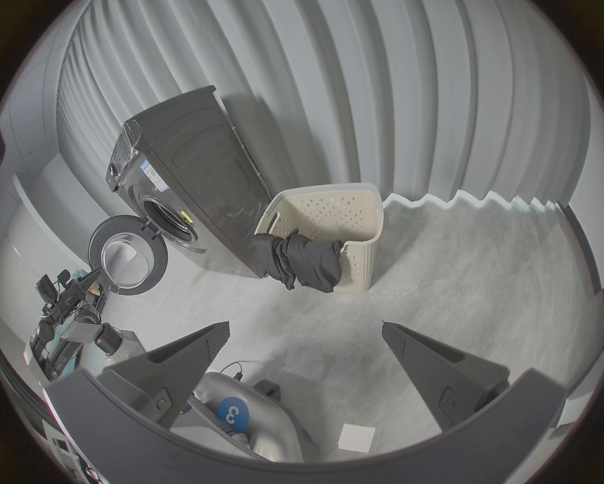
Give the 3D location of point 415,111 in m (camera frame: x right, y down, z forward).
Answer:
(0.462, -0.532, 0.474)

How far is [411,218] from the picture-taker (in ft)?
2.521

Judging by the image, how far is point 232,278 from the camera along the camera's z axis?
2.998 ft

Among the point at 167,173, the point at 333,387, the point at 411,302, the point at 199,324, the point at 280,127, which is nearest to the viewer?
the point at 167,173

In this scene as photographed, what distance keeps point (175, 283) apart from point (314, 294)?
44.59 inches

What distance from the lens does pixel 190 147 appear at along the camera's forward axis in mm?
431

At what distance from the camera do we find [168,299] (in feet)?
3.246

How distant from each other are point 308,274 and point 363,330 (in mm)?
321

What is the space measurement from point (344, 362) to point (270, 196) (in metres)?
0.852

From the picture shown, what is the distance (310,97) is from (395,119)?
0.387 metres

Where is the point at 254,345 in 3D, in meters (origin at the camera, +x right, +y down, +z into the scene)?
(-0.209, 0.460, 0.626)

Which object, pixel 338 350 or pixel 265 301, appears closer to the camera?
pixel 338 350

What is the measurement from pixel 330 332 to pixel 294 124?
0.921 metres

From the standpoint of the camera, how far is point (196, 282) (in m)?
1.002

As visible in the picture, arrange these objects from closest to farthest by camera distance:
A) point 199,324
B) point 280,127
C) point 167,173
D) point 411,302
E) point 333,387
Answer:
point 167,173, point 333,387, point 411,302, point 280,127, point 199,324

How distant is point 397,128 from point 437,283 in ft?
2.266

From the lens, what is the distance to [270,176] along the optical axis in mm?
903

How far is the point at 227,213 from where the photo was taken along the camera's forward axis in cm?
60.7

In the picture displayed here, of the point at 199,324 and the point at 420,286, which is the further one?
the point at 199,324

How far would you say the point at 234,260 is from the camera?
2.281ft

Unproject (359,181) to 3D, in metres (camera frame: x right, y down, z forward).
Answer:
(0.320, -0.336, 0.865)

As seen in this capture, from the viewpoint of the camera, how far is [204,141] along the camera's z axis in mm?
474

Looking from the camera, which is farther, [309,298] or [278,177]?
[278,177]
